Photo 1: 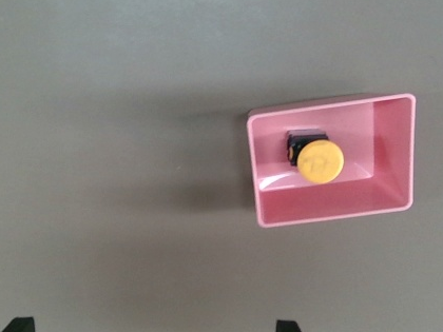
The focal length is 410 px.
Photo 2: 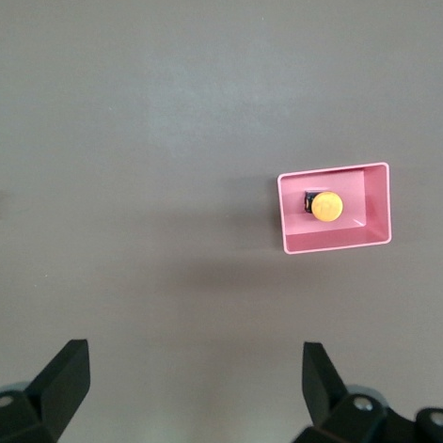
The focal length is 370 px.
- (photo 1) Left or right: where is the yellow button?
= right
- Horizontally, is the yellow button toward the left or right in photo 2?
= right
